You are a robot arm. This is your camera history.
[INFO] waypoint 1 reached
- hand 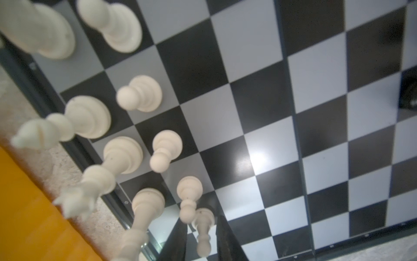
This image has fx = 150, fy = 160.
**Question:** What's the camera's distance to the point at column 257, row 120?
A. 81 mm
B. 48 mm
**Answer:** A.

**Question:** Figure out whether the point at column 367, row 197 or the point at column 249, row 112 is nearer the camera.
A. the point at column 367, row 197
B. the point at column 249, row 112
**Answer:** B.

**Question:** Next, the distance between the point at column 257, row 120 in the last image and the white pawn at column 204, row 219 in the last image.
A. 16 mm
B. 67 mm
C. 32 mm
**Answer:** B.

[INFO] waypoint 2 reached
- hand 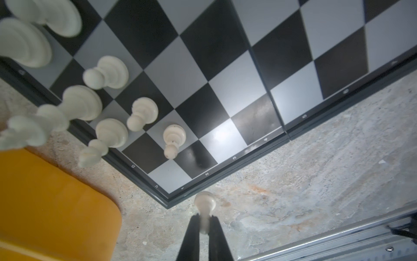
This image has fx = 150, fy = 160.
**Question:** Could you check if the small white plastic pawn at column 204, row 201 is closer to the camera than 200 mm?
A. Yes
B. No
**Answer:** A.

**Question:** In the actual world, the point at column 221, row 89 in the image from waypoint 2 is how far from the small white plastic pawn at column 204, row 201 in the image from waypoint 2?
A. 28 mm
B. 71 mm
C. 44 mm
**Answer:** B.

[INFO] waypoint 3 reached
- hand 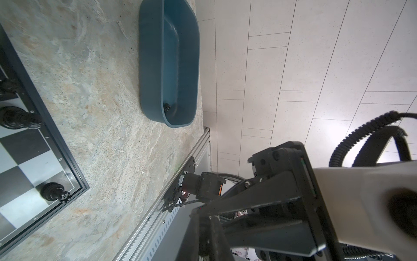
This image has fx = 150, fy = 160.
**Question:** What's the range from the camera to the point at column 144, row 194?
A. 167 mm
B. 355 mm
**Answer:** B.

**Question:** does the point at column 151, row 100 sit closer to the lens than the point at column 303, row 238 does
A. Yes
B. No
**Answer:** B.

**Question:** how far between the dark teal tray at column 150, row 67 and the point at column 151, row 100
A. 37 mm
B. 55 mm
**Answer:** B.

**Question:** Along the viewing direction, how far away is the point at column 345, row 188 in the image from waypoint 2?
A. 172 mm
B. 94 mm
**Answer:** A.

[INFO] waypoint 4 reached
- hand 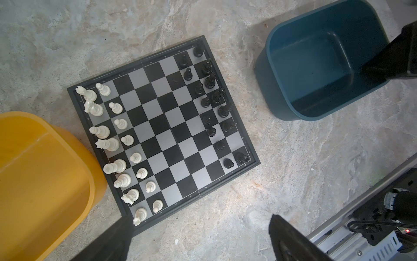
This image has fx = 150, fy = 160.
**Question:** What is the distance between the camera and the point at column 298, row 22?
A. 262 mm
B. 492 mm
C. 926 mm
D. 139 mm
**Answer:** A.

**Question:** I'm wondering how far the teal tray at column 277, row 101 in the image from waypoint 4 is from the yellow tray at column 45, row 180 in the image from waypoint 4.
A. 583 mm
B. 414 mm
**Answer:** B.

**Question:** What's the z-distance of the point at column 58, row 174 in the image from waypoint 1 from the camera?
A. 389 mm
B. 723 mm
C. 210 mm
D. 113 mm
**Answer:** D.

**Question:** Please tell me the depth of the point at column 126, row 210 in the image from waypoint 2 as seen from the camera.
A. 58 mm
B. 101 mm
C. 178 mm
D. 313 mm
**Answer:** C.

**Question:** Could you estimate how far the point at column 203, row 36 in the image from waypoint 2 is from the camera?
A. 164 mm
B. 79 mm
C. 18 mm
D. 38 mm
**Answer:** B.

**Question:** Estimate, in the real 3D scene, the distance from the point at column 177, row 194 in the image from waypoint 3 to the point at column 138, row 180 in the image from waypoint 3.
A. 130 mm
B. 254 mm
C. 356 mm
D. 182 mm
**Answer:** D.

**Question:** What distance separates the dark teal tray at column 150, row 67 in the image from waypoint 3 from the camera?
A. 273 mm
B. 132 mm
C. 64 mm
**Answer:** A.

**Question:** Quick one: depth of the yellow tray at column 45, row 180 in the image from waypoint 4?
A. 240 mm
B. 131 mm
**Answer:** A.

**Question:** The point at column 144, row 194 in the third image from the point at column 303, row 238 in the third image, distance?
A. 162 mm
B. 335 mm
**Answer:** B.

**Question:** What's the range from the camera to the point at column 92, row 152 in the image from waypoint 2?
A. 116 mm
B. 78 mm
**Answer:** B.

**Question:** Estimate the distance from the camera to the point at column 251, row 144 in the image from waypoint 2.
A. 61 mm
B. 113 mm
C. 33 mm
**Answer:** B.

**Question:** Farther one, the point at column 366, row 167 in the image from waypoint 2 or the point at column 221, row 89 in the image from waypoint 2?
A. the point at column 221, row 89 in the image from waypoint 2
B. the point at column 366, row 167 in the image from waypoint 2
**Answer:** B.

